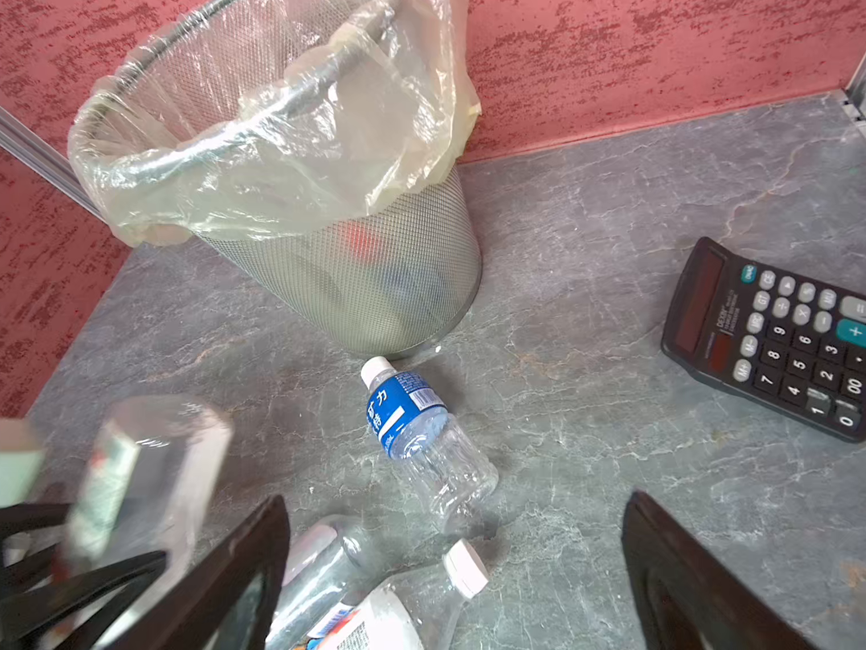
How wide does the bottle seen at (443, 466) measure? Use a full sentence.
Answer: The real-world width of the bottle seen at (443, 466) is close to 0.063 m.
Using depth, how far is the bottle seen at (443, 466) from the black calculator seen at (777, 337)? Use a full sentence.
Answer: The bottle seen at (443, 466) and the black calculator seen at (777, 337) sit about 0.296 m from each other.
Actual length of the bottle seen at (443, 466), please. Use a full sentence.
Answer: The length of the bottle seen at (443, 466) is about 0.163 m.
